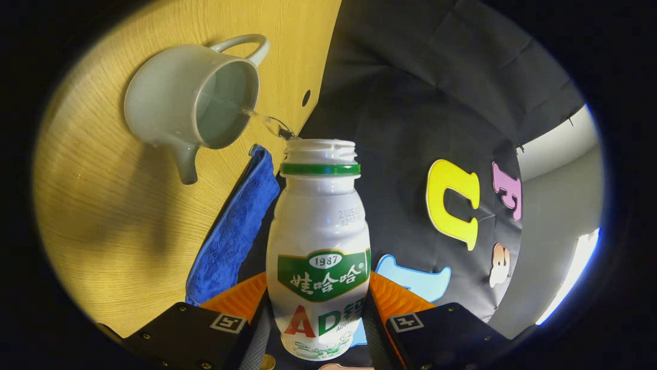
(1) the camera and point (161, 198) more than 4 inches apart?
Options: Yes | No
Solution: Yes
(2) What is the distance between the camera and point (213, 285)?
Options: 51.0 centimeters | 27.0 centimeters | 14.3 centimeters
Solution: 27.0 centimeters
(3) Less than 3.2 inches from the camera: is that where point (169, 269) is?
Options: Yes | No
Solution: No
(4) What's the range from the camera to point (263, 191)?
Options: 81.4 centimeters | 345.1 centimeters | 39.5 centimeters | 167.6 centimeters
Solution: 39.5 centimeters
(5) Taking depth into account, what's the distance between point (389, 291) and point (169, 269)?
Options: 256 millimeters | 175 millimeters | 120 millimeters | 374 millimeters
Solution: 256 millimeters
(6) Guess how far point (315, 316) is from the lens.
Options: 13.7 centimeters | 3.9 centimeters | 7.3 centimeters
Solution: 7.3 centimeters
